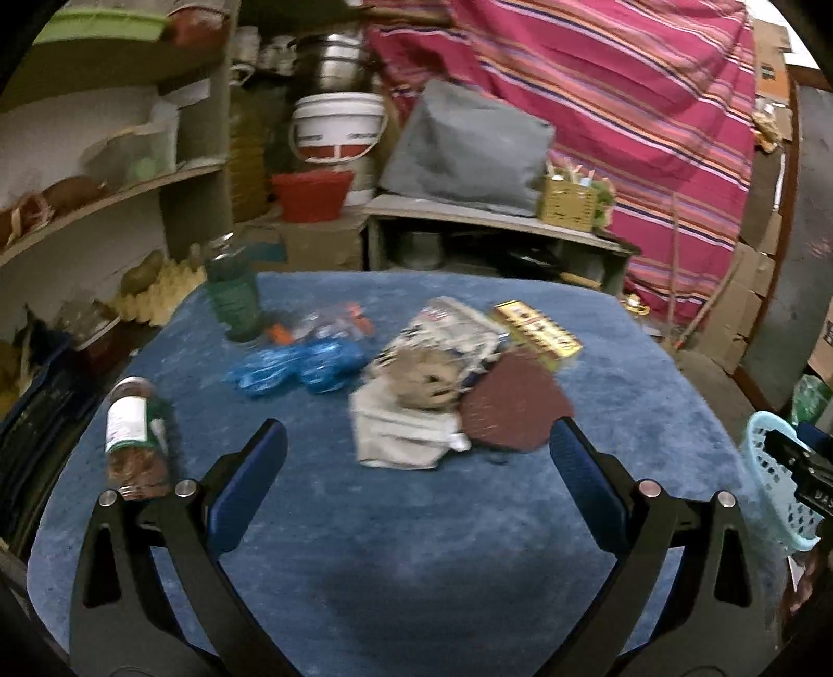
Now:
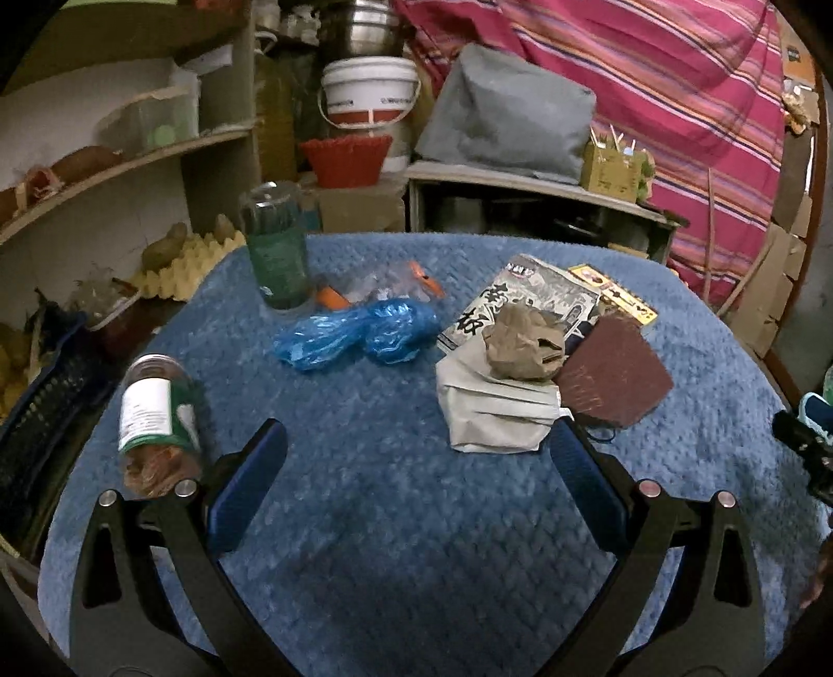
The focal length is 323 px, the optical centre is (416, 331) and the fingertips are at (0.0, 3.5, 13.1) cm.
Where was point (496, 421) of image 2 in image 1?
[397, 442]
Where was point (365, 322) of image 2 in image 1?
[301, 357]
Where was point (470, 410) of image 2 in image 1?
[375, 432]
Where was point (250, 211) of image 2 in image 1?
[209, 262]
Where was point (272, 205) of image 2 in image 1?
[227, 257]
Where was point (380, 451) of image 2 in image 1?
[304, 462]
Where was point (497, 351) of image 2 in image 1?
[396, 385]
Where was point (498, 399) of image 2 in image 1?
[398, 424]
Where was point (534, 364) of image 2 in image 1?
[423, 397]
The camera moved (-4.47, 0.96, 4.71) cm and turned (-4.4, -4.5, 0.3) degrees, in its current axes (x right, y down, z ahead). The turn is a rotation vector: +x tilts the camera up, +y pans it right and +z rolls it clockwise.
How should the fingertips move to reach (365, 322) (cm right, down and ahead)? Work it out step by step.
Same point in image 1: (301, 357)
Lens distortion: too large to triangulate
Estimated depth ≈ 24.5 cm
Right of the camera = (x - centre x) × depth / focal length = (365 - 416) × 24.5 / 323 = -3.9 cm
Down from the camera = (y - centre y) × depth / focal length = (322 - 331) × 24.5 / 323 = -0.7 cm
Offset = (right, down, depth) - fingertips = (-3.9, -0.7, 24.5) - (0.0, 3.5, 13.1) = (-3.9, -4.2, 11.4) cm
Between the fingers? no
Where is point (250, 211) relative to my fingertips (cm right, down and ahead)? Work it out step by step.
Same point in image 1: (209, 262)
Lens distortion: too large to triangulate
Estimated depth ≈ 22.2 cm
Right of the camera ≈ -13.4 cm
Down from the camera ≈ -9.7 cm
Offset = (right, down, depth) - fingertips = (-13.4, -9.7, 22.2) - (0.0, 3.5, 13.1) = (-13.4, -13.2, 9.1) cm
Between the fingers? no
